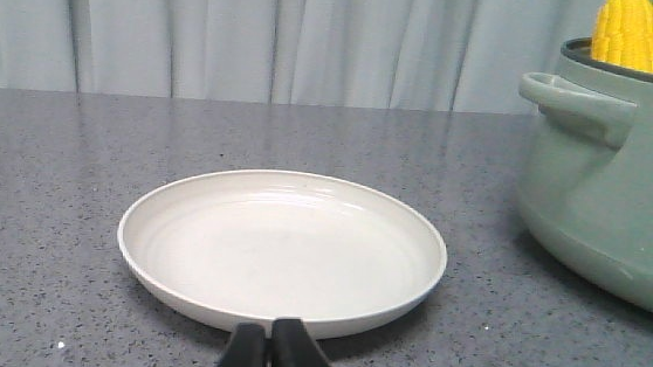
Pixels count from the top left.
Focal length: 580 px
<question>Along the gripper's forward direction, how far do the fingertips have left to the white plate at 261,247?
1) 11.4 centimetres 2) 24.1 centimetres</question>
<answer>2</answer>
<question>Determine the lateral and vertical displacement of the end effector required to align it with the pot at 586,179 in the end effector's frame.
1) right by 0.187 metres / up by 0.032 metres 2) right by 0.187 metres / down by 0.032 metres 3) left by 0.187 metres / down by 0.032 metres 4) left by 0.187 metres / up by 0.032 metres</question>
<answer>2</answer>
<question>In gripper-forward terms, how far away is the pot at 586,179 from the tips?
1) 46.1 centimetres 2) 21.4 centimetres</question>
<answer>2</answer>
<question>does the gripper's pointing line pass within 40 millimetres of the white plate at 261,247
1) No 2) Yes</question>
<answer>1</answer>
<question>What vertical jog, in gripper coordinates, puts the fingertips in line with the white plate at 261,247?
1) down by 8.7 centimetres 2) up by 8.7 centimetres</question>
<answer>1</answer>
